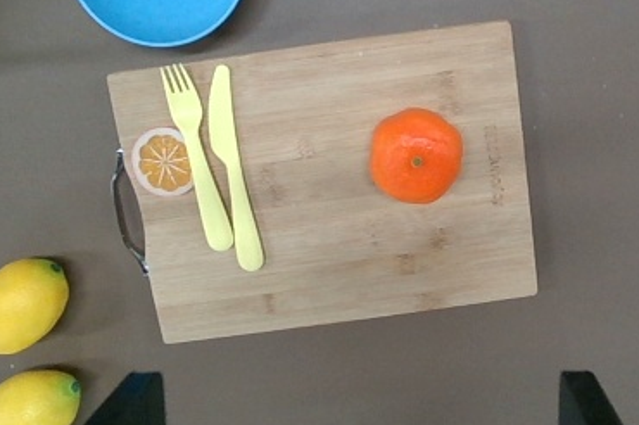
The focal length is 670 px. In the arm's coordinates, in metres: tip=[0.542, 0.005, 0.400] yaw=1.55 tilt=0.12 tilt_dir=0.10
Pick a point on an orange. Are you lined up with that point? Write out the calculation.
Orange: at (413, 144)
Spot straight below the gripper: (385, 118)
Error right in the image ≈ 0.020 m
Error up in the image ≈ -0.016 m
Image right, in the arm's axes = (cos(yaw), sin(yaw)) = (cos(1.55), sin(1.55)) = (0.021, 1.000)
Image up, in the arm's axes = (-sin(yaw), cos(yaw)) = (-1.000, 0.021)
Move = error right × image right + error up × image up = 0.020 × (0.021, 1.000) + (-0.016) × (-1.000, 0.021) = (0.016, 0.020) m
Goal = tip + move = (0.542, 0.005) + (0.016, 0.020) = (0.558, 0.025) m
Distance to move = √(0.016² + 0.020²) = 0.026 m
Lined up (within 0.02 m)? 0.026 ≥ 0.02, so no
